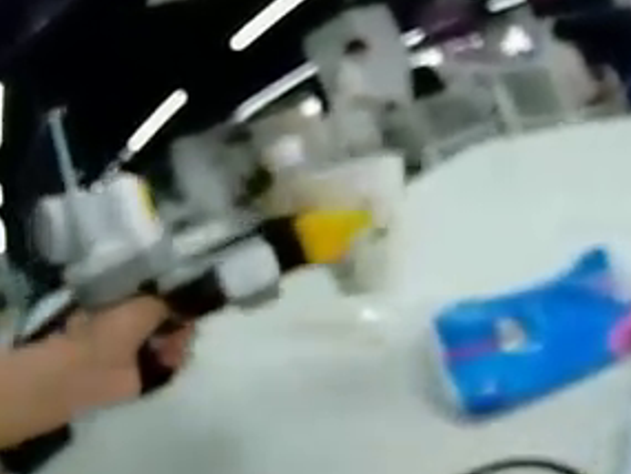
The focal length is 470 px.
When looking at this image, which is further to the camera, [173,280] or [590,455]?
[173,280]

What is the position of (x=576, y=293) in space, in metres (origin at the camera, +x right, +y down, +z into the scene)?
(0.162, 0.028, 0.260)

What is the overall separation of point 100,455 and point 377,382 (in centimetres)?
29.7

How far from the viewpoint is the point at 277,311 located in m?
0.559

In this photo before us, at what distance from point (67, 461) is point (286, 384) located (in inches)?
11.05

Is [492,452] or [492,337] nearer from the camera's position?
[492,452]

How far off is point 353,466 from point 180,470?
15.2cm

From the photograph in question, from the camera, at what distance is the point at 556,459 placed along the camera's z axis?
6.99 inches

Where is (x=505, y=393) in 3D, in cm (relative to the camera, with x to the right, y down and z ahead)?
(10.3, 8.1, 22.9)

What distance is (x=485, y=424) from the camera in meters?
0.224

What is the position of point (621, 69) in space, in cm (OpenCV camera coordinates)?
(165.3, -104.4, 213.3)

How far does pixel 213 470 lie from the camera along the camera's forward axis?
0.967ft

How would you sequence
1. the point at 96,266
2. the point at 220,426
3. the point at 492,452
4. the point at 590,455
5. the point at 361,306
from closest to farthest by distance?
the point at 590,455
the point at 492,452
the point at 96,266
the point at 220,426
the point at 361,306

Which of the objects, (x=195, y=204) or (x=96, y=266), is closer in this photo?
(x=96, y=266)

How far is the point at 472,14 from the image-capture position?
321.4 cm

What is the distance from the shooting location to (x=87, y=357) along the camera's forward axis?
0.805 feet

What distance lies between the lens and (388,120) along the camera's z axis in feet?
11.439

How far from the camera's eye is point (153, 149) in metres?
4.835

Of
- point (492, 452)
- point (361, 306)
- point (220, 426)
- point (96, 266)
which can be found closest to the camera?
point (492, 452)

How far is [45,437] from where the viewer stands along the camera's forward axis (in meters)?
0.466

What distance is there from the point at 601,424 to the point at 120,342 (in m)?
0.263

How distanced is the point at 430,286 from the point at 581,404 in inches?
9.14

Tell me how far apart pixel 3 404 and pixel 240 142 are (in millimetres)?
4670
